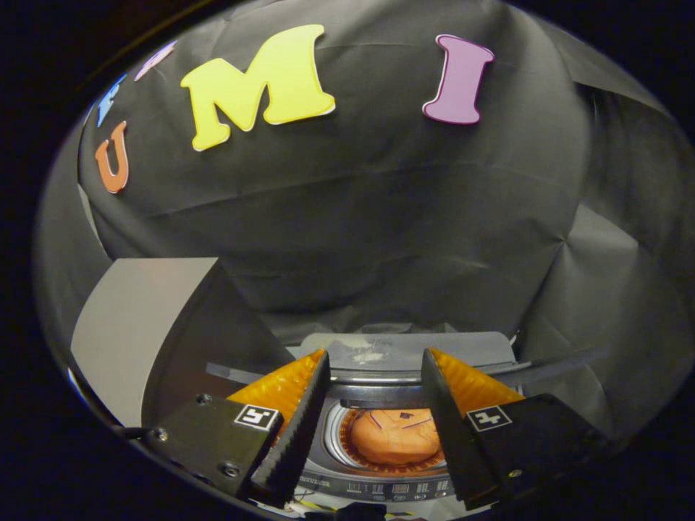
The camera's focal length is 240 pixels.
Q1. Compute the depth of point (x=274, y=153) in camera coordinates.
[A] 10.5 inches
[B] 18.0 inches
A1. [B] 18.0 inches

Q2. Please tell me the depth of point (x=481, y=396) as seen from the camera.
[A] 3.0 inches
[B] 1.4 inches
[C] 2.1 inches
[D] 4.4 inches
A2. [A] 3.0 inches

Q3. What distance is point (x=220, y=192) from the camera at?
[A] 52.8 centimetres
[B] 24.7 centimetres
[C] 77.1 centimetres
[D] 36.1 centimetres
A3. [A] 52.8 centimetres

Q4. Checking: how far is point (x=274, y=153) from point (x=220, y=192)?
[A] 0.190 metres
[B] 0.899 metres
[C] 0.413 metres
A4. [A] 0.190 metres

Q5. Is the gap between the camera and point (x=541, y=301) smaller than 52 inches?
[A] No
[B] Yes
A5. [B] Yes

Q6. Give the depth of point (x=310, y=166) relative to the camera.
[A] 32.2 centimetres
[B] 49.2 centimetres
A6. [B] 49.2 centimetres

